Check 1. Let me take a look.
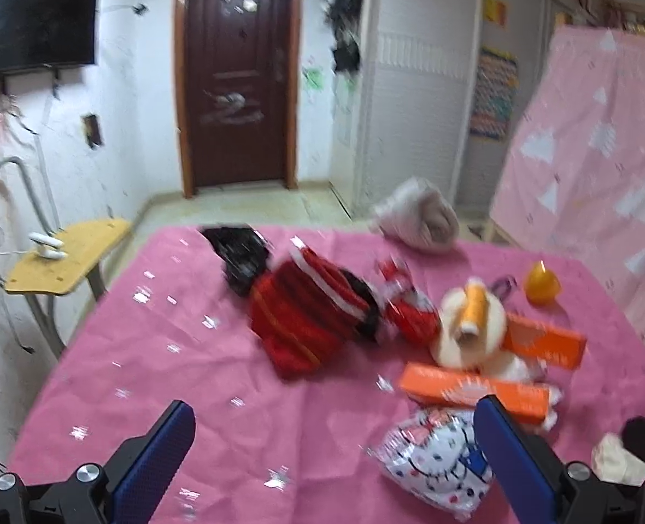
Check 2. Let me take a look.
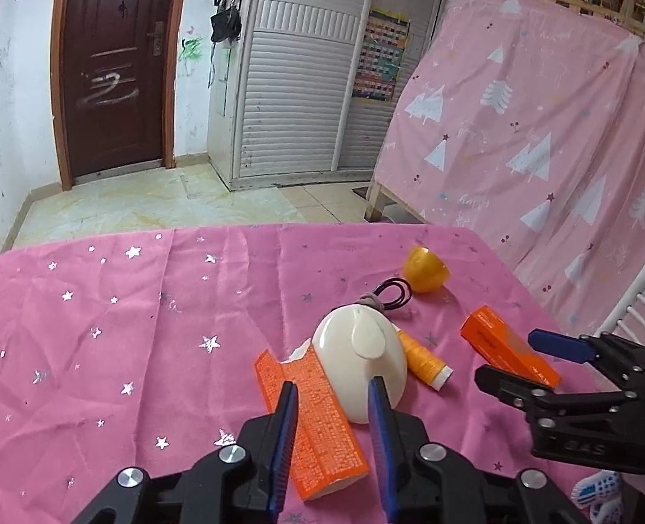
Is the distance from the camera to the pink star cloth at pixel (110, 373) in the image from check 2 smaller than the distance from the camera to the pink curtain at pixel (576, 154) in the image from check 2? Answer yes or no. yes
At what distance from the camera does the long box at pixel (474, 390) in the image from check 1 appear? 167 millimetres
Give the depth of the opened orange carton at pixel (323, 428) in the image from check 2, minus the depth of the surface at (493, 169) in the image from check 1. -2098 millimetres
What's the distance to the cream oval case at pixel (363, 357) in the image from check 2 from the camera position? 177 millimetres
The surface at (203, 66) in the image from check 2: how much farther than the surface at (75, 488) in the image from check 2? 1875 millimetres
